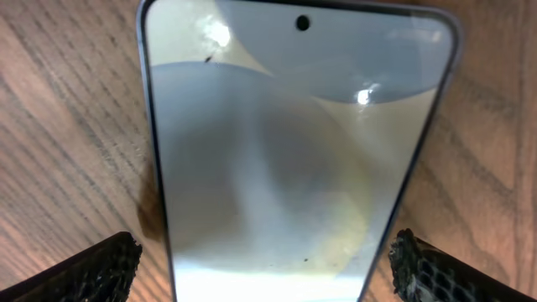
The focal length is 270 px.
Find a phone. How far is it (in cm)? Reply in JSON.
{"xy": [295, 84], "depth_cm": 7.5}
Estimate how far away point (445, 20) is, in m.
0.069
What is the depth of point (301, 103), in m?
0.077
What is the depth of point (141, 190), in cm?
9.3
